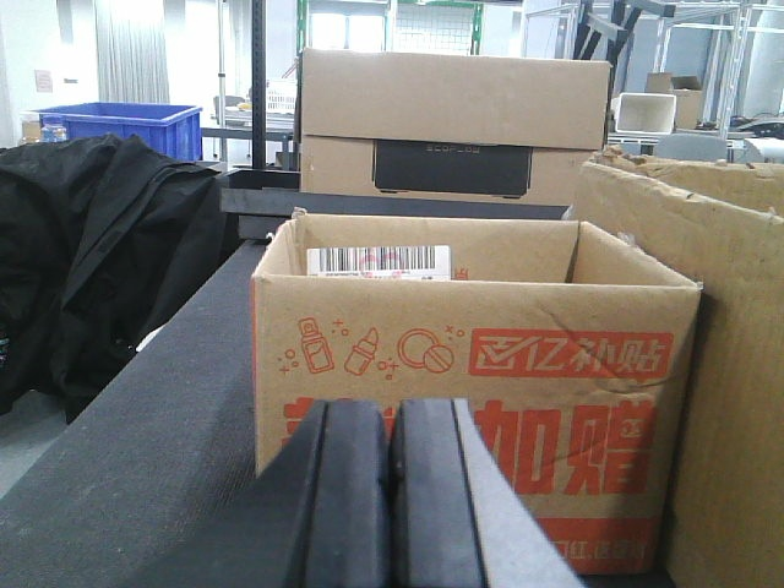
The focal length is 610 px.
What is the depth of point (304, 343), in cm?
26.4
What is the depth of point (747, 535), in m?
0.241
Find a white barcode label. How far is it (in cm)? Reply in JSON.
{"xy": [420, 262], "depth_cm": 40.3}
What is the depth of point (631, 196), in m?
0.350
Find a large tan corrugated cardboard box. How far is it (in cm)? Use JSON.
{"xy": [723, 542], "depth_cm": 25.6}
